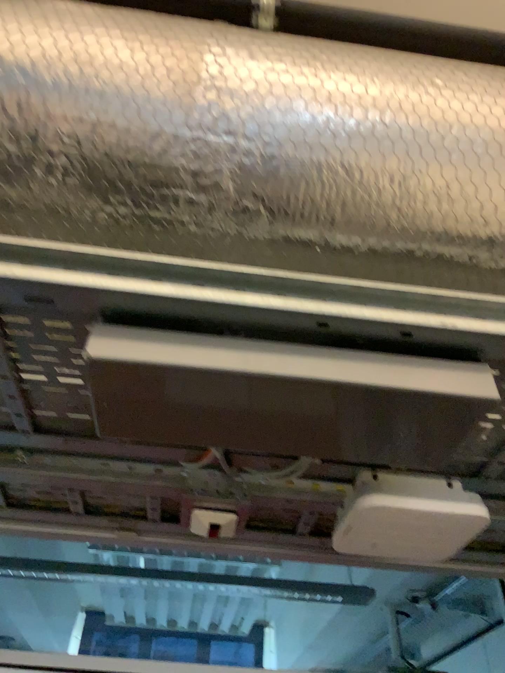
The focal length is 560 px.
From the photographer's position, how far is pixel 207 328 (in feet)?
2.16

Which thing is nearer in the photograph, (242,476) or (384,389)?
(384,389)

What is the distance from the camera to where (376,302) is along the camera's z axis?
2.18ft

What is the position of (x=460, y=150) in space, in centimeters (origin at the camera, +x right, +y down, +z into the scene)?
(29, -25, 78)

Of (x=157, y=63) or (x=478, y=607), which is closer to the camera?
(x=157, y=63)

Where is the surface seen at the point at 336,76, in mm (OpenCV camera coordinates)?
(122, -364, 807)

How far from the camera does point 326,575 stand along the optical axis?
264 centimetres

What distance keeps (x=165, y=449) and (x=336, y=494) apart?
1.11ft

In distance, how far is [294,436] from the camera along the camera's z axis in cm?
73

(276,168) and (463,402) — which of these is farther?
(276,168)

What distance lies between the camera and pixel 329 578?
2664 mm

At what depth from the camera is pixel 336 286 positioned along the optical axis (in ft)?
2.24

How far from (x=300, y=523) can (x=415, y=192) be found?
686 millimetres

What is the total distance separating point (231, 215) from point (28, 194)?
274 mm

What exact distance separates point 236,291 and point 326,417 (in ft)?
0.64

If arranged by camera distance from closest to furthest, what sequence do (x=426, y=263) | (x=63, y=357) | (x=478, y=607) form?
(x=63, y=357) < (x=426, y=263) < (x=478, y=607)

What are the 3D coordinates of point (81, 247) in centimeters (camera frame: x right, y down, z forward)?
(-22, -11, 74)

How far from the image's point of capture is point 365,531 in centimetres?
96

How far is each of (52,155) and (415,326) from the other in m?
0.51

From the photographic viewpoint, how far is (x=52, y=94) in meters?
0.74

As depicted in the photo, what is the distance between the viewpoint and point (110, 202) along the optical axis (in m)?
0.76

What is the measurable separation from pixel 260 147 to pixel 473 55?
489 millimetres

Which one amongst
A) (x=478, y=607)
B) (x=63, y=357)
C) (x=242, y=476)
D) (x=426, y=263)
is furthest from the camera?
(x=478, y=607)
